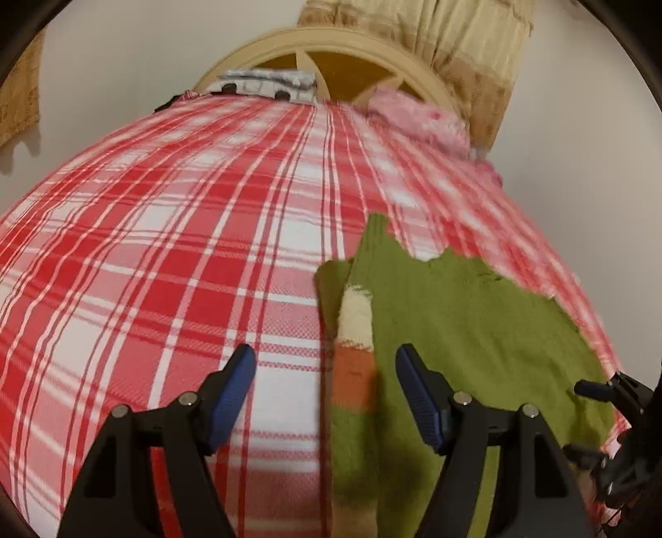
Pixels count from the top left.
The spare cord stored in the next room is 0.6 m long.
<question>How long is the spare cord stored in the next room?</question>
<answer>0.6 m</answer>
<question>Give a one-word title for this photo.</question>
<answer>Bedroom</answer>
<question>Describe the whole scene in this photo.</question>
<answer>A bed with a red and white plaid cover fills most of the view, with a green knitted piece of fabric lying on it near the front. At the far end are a curved headboard, a folded patterned item and something pink, with beige curtains and pale walls behind. Black gripper fingers reach in from the bottom edge.</answer>
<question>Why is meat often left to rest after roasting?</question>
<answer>Resting helps the meat keep its juices when it is sliced.</answer>
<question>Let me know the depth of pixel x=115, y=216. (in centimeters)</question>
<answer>20.8</answer>
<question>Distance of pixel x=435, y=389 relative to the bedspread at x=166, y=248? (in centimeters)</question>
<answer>23.0</answer>
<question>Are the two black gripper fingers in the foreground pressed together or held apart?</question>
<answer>They are held apart, with a wide gap between them.</answer>
